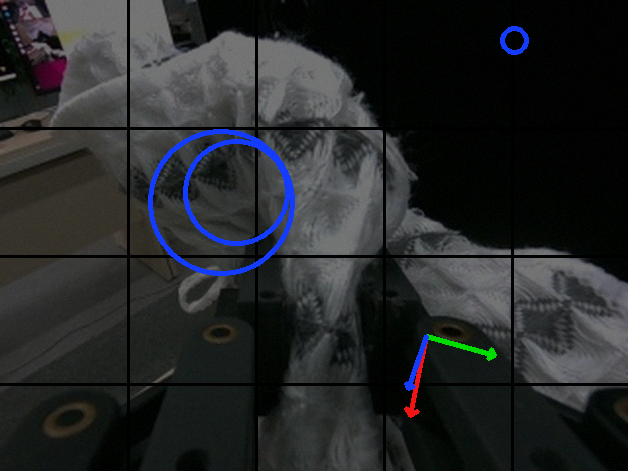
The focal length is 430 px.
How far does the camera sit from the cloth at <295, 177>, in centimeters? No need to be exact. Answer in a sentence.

The image puts the cloth at <295, 177> at a depth of 9 cm.

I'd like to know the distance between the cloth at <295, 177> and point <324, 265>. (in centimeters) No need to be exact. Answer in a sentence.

The Euclidean distance from the cloth at <295, 177> to point <324, 265> measures 2 cm.

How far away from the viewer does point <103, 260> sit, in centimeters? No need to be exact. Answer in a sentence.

Relative to the camera, point <103, 260> sits at a depth of 212 cm.

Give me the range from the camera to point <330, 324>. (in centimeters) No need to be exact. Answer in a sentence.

Seen from the camera, point <330, 324> lies at a depth of 8 cm.

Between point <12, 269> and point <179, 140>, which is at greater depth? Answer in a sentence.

Out of point <12, 269> and point <179, 140>, the one further from the camera is point <12, 269>.

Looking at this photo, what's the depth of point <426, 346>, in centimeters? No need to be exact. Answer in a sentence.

Point <426, 346> has a depth from the camera of 7 cm.

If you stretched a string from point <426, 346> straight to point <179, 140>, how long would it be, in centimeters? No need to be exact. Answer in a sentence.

distance from point <426, 346> to point <179, 140> is roughly 7 cm

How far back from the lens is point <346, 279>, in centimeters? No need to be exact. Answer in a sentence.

The range from the camera to point <346, 279> is 8 cm.

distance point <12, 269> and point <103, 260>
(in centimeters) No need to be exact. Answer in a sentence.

From point <12, 269> to point <103, 260> it is 74 cm.

